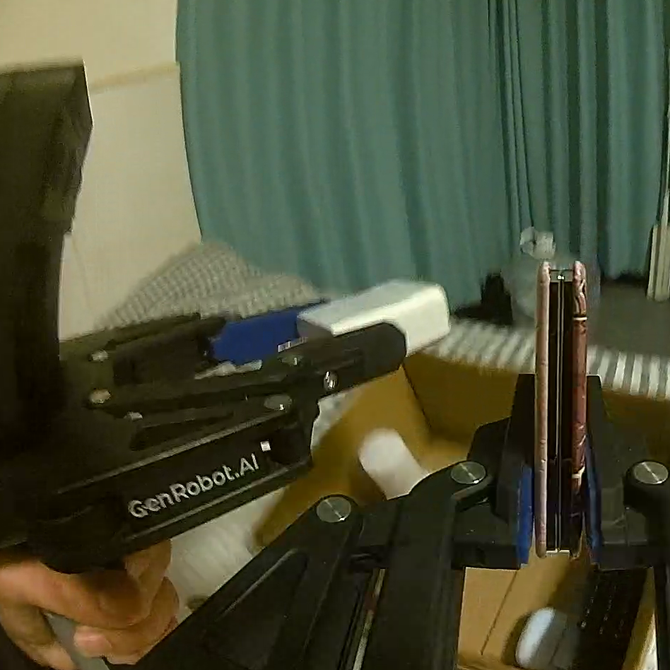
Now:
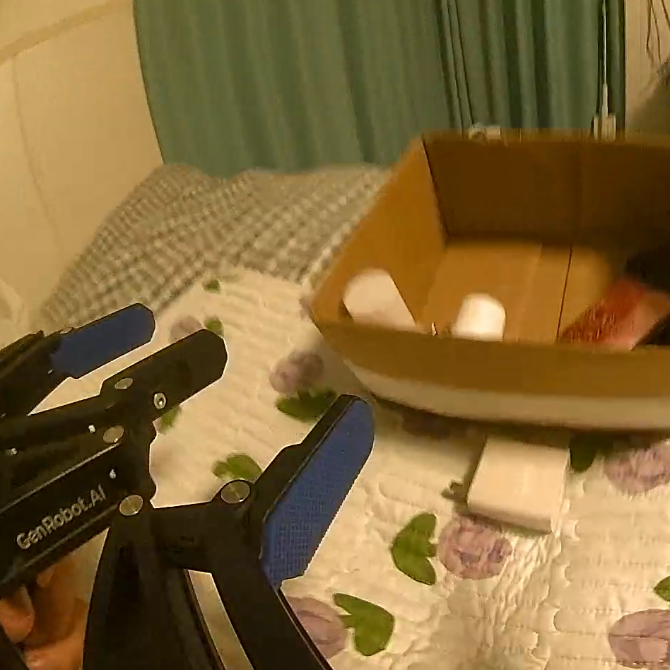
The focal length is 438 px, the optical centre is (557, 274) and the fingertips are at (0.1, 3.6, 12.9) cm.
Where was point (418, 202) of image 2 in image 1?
[398, 410]
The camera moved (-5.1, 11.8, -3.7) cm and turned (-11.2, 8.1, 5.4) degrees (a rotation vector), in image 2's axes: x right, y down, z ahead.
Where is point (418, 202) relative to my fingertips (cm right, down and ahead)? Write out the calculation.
In image 1: (398, 410)
Lens distortion: too large to triangulate
Estimated depth ~ 33.1 cm
Right of the camera ~ -11.0 cm
Down from the camera ~ -5.7 cm
Offset = (right, down, depth) - fingertips = (-11.0, -5.7, 33.1) - (0.1, 3.6, 12.9) = (-11.1, -9.3, 20.2) cm
If I closed now, would that point be between the fingertips? no
